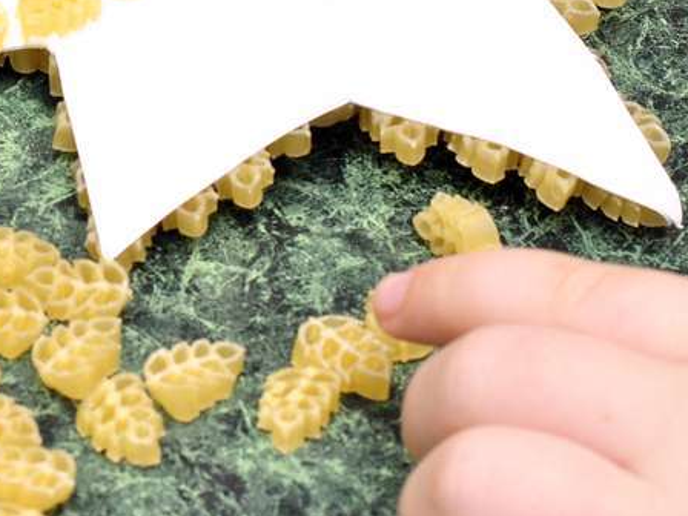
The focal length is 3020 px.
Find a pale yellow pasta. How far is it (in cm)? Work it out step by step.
Location: (194, 375)
Opposite edges: (149, 392), (244, 355)
Apparent size = √((244 − 149)² + (392 − 355)²) = 102 px
Actual size ≈ 1.4 cm
Distance from the camera = focal length × actual size ÷ apparent size = 3020 × 1.4 ÷ 102 = 41.5 cm
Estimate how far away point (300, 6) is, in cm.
44.0
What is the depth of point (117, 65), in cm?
43.1
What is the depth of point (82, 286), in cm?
40.8
